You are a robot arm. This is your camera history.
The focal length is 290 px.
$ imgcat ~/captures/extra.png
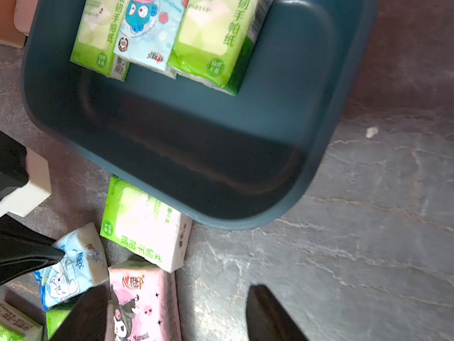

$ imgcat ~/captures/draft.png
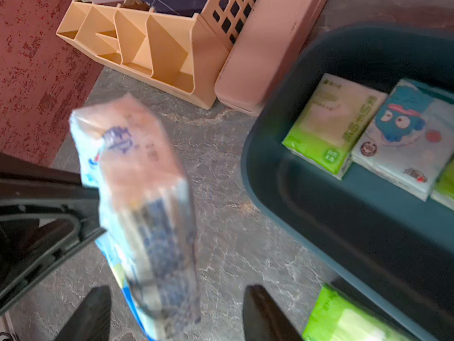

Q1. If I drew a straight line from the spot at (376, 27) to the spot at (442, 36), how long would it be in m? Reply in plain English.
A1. A straight line from the spot at (376, 27) to the spot at (442, 36) would be 0.040 m long.

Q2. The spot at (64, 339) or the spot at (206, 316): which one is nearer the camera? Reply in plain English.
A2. Depth-wise, of the spot at (64, 339) and the spot at (206, 316), the nearer is the spot at (64, 339).

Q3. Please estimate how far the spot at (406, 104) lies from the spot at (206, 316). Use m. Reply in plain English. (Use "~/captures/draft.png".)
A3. The spot at (406, 104) and the spot at (206, 316) are 0.248 m apart.

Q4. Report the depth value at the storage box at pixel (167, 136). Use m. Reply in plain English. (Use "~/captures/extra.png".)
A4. The depth of the storage box at pixel (167, 136) is 0.242 m.

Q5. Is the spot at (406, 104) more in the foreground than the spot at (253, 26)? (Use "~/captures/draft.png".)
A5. yes

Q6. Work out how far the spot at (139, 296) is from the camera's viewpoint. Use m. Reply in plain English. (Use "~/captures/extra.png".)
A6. By my estimate, the spot at (139, 296) is 0.225 m from the camera.

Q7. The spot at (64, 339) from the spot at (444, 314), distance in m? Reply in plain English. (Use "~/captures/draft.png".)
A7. The estimated distance from the spot at (444, 314) to the spot at (64, 339) is 0.249 m.

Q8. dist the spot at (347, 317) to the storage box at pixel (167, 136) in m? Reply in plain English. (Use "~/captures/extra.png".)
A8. The storage box at pixel (167, 136) lies at a distance from the spot at (347, 317) of about 0.172 m.

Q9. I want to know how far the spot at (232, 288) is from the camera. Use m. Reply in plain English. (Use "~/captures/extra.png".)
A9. The scene depth at the spot at (232, 288) is 0.233 m.

